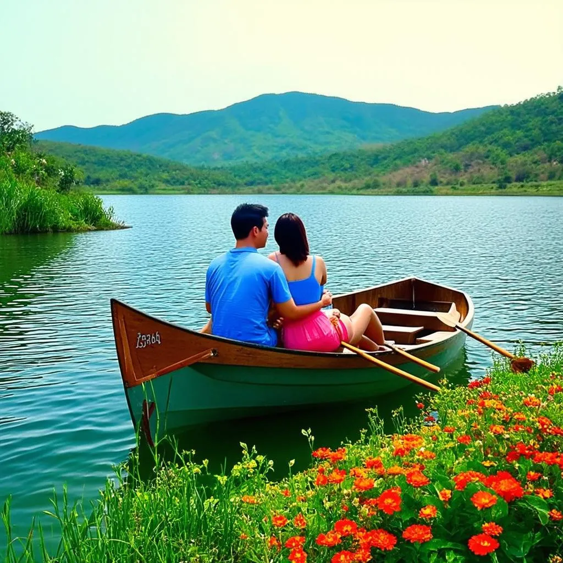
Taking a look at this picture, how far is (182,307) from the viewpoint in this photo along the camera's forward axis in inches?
572

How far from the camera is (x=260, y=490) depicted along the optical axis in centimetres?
414

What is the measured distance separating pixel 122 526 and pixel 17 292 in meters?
13.4

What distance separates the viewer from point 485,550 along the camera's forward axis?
8.87 ft

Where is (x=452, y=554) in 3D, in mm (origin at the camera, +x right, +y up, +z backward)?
(741, -1181, -2898)

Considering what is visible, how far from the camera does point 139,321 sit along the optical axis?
5832 millimetres

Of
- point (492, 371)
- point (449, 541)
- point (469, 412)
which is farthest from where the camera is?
point (492, 371)

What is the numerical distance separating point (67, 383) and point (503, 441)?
21.7ft

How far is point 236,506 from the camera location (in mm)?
3914

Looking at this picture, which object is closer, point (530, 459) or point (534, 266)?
point (530, 459)

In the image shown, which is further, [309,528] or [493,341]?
[493,341]

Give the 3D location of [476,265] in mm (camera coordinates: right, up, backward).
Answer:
(6531, 543, -22453)

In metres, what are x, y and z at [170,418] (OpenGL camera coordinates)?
(-1.07, -1.32, -6.47)

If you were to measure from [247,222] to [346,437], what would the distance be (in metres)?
2.34

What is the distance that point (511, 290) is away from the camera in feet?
56.4

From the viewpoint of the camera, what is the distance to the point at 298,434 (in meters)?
7.09

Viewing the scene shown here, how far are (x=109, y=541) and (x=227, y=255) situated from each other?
11.2ft

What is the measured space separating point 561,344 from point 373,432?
4.19 metres

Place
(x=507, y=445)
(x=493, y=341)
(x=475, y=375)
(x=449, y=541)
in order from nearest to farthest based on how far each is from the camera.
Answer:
(x=449, y=541), (x=507, y=445), (x=475, y=375), (x=493, y=341)

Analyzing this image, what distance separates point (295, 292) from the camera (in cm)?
694

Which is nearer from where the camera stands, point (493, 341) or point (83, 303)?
point (493, 341)

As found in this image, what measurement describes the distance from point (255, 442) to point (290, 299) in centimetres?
154

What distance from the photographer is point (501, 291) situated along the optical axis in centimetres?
1712
